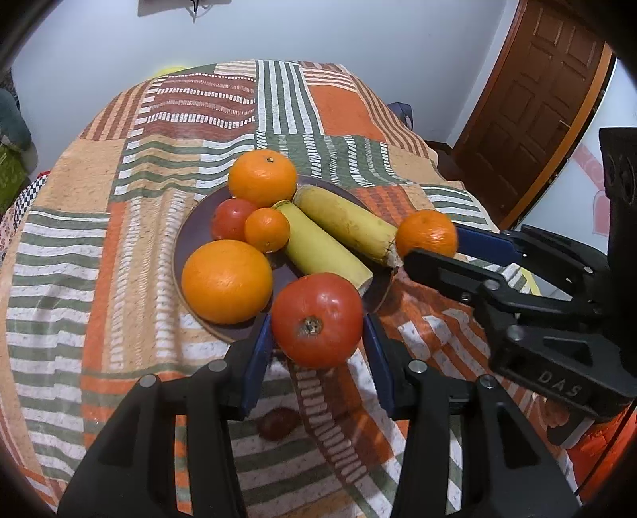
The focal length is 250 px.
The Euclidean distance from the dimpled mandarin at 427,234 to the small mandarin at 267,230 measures 4.2 inches.
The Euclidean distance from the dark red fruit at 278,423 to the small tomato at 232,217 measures 6.0 inches.
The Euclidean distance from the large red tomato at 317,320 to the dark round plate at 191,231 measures 6.1 inches.
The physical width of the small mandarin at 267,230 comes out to 1.3 inches.
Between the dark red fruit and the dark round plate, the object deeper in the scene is the dark round plate.
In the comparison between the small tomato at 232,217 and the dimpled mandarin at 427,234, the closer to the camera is the dimpled mandarin.
